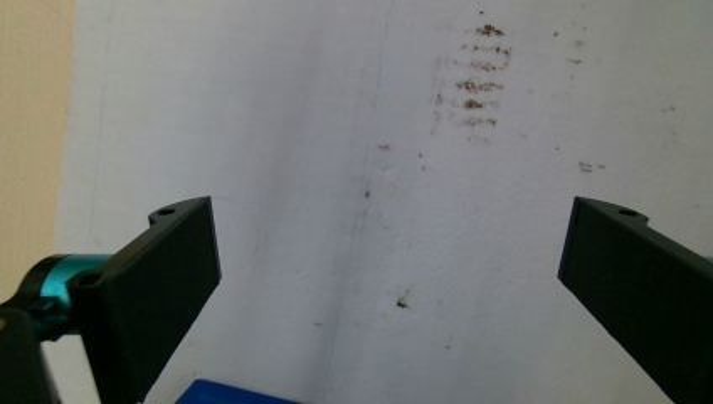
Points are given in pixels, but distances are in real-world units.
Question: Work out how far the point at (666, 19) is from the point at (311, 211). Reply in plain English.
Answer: I get 244 mm.

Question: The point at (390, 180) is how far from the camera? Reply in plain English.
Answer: Around 234 mm.

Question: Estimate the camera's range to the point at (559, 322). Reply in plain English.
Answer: I'd estimate 237 mm.

